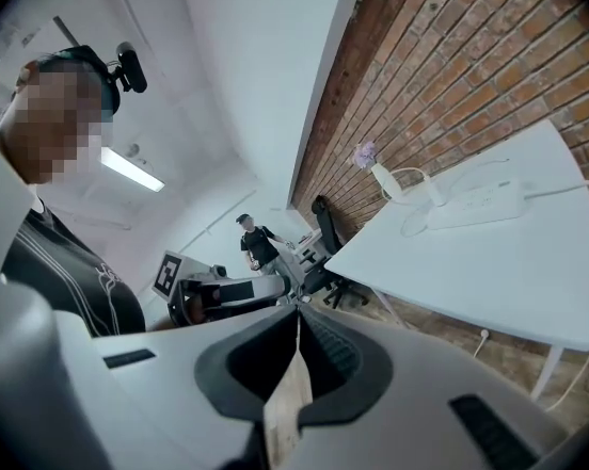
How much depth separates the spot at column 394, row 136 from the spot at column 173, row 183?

204 centimetres

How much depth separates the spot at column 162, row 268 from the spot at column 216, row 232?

278 centimetres

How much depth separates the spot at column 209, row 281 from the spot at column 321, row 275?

142 centimetres

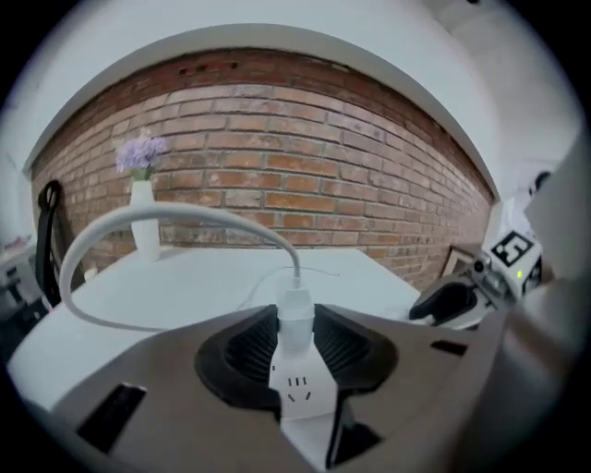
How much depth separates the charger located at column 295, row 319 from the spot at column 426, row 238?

53 centimetres

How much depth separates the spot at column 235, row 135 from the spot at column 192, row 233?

6 centimetres

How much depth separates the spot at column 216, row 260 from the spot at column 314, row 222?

11 centimetres

